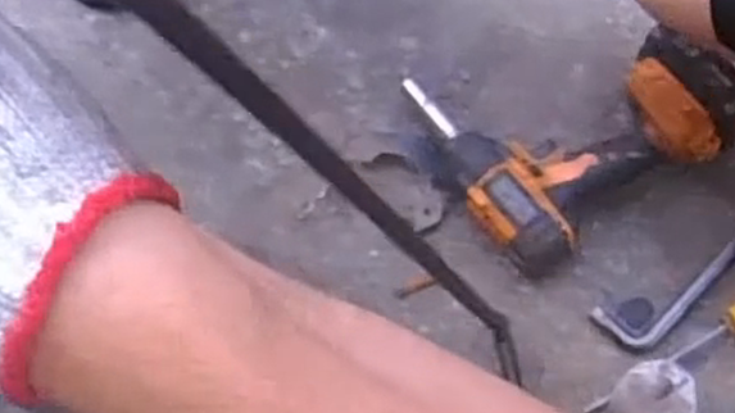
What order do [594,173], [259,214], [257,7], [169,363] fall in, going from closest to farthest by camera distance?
[169,363]
[594,173]
[259,214]
[257,7]

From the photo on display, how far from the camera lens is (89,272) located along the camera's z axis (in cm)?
17.5

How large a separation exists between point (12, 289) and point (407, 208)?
0.713 metres

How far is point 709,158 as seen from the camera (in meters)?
0.824

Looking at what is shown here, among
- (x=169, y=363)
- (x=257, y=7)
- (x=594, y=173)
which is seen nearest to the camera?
(x=169, y=363)

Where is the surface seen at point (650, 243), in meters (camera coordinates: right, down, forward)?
(0.240, 0.031, 0.835)

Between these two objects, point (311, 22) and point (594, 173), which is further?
point (311, 22)

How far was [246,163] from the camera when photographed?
36.43 inches

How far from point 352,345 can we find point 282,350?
0.023 metres

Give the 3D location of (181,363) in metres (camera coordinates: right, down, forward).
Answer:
(-0.031, 0.027, 0.176)

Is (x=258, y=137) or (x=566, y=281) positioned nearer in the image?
(x=566, y=281)

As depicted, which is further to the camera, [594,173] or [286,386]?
[594,173]

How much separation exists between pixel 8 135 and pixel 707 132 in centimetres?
71.7

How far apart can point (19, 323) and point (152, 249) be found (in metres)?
0.024

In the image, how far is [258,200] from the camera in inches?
35.55

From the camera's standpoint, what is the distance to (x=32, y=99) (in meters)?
0.177

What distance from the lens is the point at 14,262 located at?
17.1 cm

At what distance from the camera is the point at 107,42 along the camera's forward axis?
39.62 inches

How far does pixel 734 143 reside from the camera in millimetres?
834

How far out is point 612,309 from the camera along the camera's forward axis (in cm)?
81.9

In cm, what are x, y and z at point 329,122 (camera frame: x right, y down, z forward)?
(-3.3, -7.6, 94.8)

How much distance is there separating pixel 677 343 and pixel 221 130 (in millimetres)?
445

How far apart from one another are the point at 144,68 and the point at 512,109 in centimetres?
34.8
